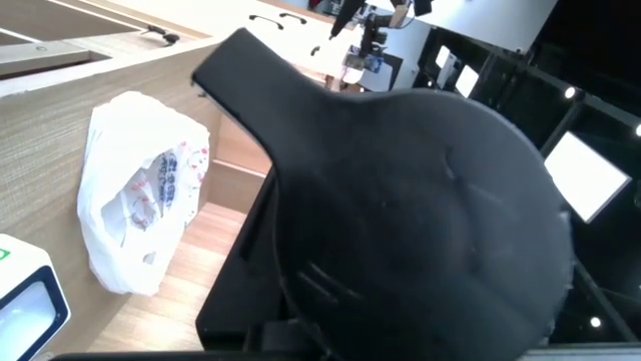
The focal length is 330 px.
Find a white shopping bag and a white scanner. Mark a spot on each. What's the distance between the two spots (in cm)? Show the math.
White shopping bag: at (147, 143), depth ≈ 42.5 cm
White scanner: at (34, 306), depth ≈ 32.9 cm
Offset across the image ≈ 18.6 cm
Depth offset = 42.5 - 32.9 = 9.6 cm
Distance = sqrt(offset across the image^2 + depth offset^2) = sqrt(18.6^2 + 9.6^2) = 20.9 cm
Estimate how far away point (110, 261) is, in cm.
42.2
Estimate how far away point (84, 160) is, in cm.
42.3
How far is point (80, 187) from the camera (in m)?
0.405
